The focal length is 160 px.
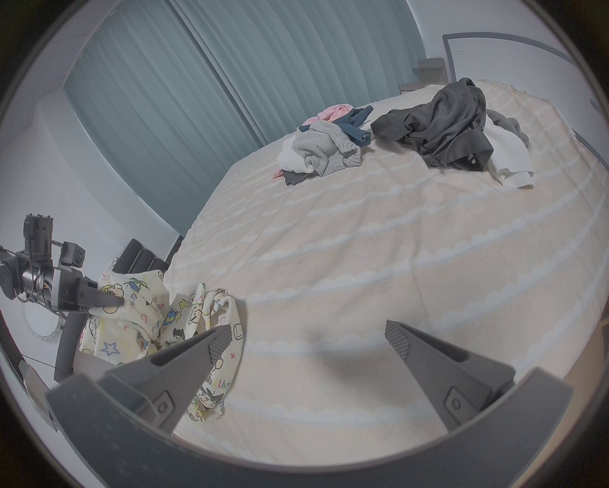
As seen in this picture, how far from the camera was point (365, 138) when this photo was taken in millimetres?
355

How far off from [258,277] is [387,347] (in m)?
0.221

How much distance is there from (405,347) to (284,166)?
0.477m

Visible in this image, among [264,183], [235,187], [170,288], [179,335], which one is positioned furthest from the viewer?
[235,187]

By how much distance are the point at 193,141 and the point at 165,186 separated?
65.2 centimetres

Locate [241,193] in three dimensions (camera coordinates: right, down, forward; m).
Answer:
(-0.251, -0.204, 0.619)

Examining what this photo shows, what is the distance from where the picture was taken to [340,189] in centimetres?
34.1

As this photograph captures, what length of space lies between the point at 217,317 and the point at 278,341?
4.80 inches

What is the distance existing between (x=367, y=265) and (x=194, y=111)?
5.792ft

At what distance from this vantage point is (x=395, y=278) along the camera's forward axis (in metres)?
0.180

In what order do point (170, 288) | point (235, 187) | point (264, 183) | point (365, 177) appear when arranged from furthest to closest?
point (235, 187) > point (264, 183) > point (170, 288) > point (365, 177)

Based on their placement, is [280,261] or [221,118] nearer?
[280,261]

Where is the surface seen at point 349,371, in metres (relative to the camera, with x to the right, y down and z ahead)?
(0.046, 0.129, 0.139)

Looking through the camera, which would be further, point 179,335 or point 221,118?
point 221,118

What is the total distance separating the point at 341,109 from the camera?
1.501 feet

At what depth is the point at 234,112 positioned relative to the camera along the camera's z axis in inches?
43.06

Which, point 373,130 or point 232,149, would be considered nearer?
point 373,130

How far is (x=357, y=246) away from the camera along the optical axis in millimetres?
233

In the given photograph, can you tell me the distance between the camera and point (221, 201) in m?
0.678

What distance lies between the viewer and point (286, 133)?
127.8cm

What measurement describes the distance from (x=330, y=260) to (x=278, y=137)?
1.457 meters

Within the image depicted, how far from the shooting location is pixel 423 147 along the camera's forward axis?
0.260m

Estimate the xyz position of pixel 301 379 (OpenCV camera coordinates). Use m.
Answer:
(-0.003, 0.149, 0.151)
